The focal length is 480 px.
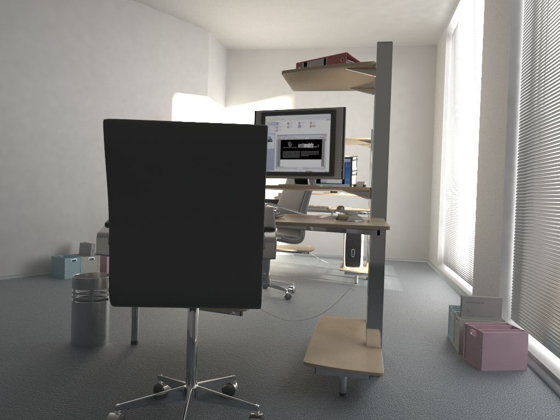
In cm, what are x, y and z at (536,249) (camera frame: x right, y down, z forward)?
(144, 22, 273)

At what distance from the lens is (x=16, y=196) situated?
4.52 meters

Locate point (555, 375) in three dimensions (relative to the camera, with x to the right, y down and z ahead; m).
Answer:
(1.26, 0.76, 2.22)

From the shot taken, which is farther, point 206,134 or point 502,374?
point 502,374

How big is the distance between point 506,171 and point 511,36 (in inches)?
34.4

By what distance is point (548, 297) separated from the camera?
2.51m

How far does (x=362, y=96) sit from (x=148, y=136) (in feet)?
19.0

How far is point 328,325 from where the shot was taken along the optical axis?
105 inches

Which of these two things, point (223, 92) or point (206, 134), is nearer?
point (206, 134)

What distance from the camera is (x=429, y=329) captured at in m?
3.16

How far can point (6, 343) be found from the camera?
2.60m

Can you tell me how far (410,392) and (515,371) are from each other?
69cm

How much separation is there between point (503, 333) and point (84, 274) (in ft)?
7.40

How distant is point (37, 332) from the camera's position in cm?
283

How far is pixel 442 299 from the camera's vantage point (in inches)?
163

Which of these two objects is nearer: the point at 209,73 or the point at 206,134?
the point at 206,134

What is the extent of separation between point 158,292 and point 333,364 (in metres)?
0.87

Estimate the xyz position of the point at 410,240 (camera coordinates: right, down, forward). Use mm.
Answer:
(1822, 432, 6773)

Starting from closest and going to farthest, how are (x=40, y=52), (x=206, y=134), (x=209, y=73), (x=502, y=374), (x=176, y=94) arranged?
(x=206, y=134), (x=502, y=374), (x=40, y=52), (x=176, y=94), (x=209, y=73)

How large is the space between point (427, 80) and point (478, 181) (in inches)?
127

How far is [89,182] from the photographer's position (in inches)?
201

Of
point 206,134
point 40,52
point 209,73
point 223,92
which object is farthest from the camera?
point 223,92

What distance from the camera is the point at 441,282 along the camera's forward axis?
16.5 ft
